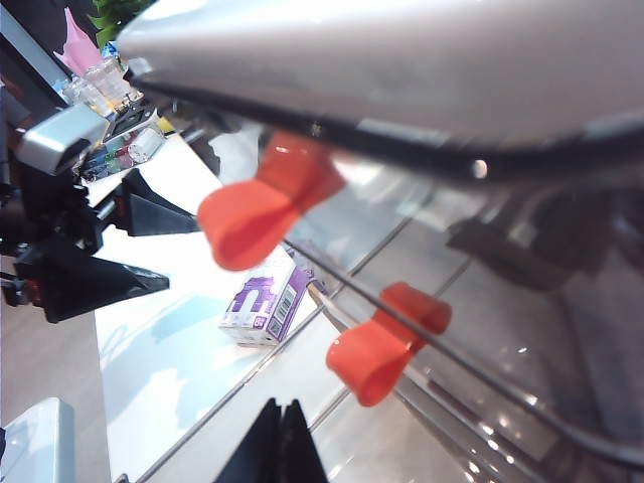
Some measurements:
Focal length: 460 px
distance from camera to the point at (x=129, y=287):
341 mm.
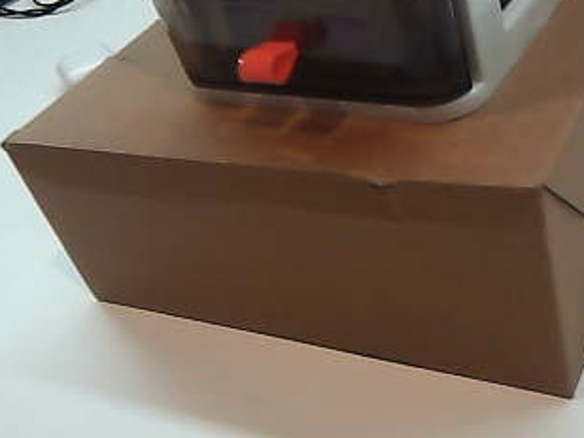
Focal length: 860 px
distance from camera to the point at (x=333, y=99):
304 mm.
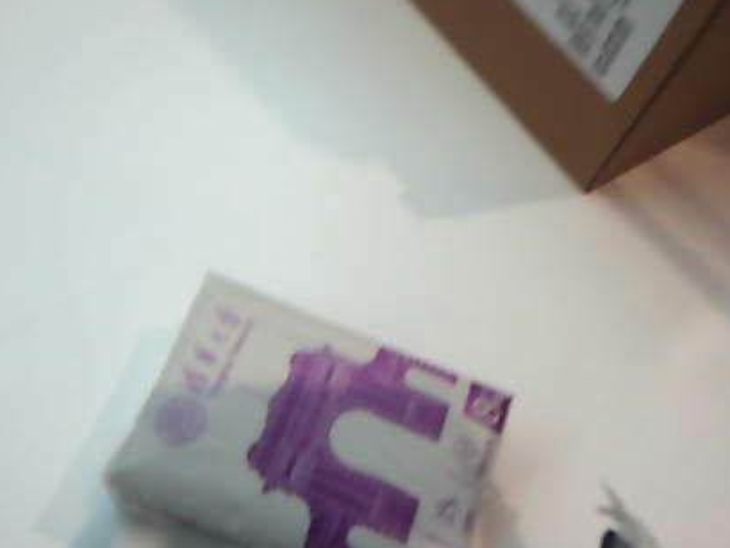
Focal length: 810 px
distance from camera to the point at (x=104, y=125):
234 mm.
